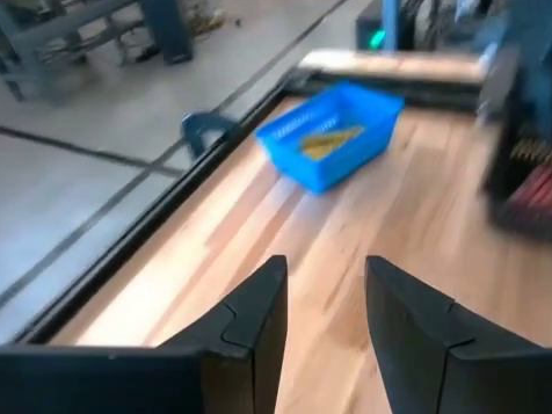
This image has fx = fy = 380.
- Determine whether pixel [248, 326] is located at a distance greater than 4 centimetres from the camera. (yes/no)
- yes
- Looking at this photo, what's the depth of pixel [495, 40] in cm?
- 31.1 centimetres, roughly.
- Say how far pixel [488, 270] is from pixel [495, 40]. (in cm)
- They're about 20.2 centimetres apart.
